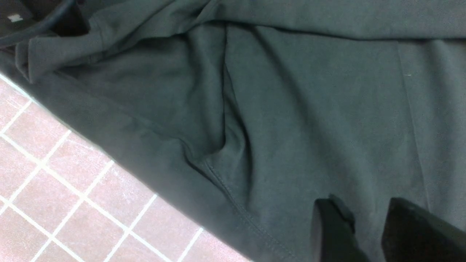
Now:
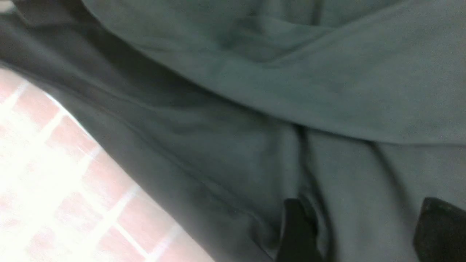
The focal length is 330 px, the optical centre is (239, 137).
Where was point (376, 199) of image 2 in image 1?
[284, 117]
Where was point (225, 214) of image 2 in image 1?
[157, 142]
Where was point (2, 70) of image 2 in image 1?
out of view
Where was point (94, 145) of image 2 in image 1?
[27, 96]
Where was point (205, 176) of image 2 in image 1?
[137, 113]
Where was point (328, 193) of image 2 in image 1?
[245, 116]
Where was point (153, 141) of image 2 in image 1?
[85, 87]
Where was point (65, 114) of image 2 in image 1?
out of view
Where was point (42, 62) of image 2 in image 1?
out of view
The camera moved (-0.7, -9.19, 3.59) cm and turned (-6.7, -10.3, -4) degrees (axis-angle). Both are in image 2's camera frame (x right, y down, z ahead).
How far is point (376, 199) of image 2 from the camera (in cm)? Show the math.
In image 1: (284, 117)
Lens distortion: small
Without the rotation = (284, 117) rotated by (6.7, 10.3, 4) degrees = (351, 82)
Parallax in y = 82 − 199 = -117 px
Pixels from centre = 82 − 137 = -55 px
Depth = (focal length × move down − pixels from centre × move ahead) / parallax = (330 × (-9.19) − (-55) × 3.59) / (-117) = (-3032.7 − (-197.45)) / (-117) = -2835.25 / (-117) = 24.2 cm
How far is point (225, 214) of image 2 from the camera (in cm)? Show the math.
In image 1: (157, 142)
Lens distortion: small
Without the rotation = (157, 142) rotated by (6.7, 10.3, 4) degrees = (219, 100)
Parallax in y = 100 − 214 = -114 px
Pixels from centre = 100 − 137 = -37 px
Depth = (focal length × move down − pixels from centre × move ahead) / parallax = (330 × (-9.19) − (-37) × 3.59) / (-114) = (-3032.7 − (-132.83)) / (-114) = -2899.87 / (-114) = 25.4 cm
